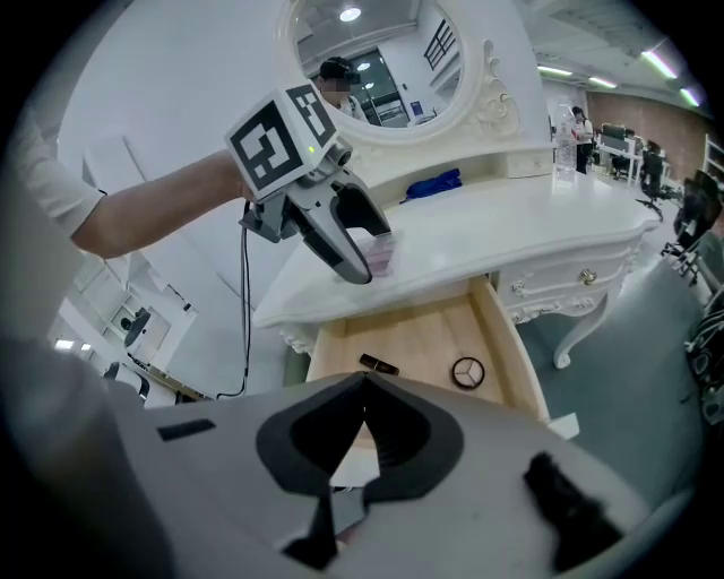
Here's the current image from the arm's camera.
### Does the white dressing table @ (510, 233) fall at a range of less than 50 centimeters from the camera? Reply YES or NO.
YES

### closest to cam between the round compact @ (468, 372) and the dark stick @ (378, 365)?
round compact

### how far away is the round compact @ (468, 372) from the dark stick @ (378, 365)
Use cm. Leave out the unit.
14.9

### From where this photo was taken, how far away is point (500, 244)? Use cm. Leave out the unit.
20.3

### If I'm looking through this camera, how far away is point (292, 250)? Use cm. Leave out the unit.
71.3

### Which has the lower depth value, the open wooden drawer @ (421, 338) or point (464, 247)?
point (464, 247)

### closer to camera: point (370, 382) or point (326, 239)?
point (370, 382)

